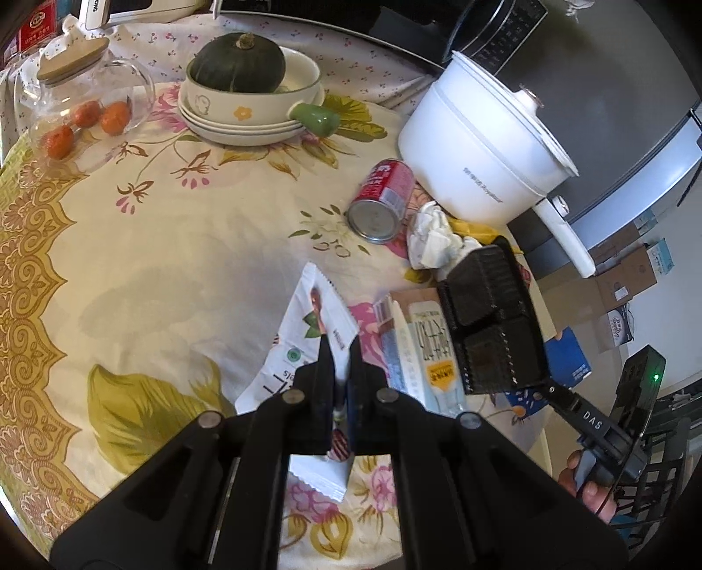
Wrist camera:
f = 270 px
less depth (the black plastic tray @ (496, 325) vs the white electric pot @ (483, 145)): black plastic tray
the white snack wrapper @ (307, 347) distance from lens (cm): 12.5
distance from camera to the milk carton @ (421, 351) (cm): 18.5
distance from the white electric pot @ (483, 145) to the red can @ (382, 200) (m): 0.140
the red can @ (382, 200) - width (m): 0.048
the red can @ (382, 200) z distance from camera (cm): 22.1
